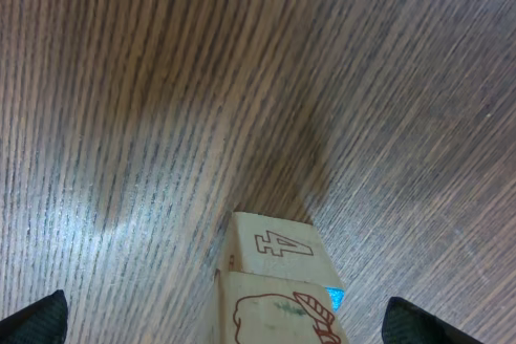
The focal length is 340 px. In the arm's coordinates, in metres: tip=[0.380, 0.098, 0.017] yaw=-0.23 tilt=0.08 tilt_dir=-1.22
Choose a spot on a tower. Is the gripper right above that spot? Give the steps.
Tower: at (277, 304)
Spot straight below the gripper: (221, 252)
Offset right in the image ~ 0.012 m
Offset up in the image ~ 0.015 m, after correcting for the viewing angle (in raw pixels, the point is below the landing spot)
Image right, in the arm's axes = (cos(yaw), sin(yaw)) = (cos(-0.23), sin(-0.23)) = (0.974, -0.228)
Image up, in the arm's axes = (-sin(yaw), cos(yaw)) = (0.228, 0.974)
Move = offset right * image right + offset up * image up = 0.012 * (0.974, -0.228) + 0.015 * (0.228, 0.974) = (0.015, 0.012) m
Target = tip + move = (0.380, 0.098) + (0.015, 0.012) = (0.395, 0.110) m
Distance to move = sqrt(0.015**2 + 0.012**2) = 0.019 m
Lined up (within 0.02 m)? 0.019 < 0.02, so yes
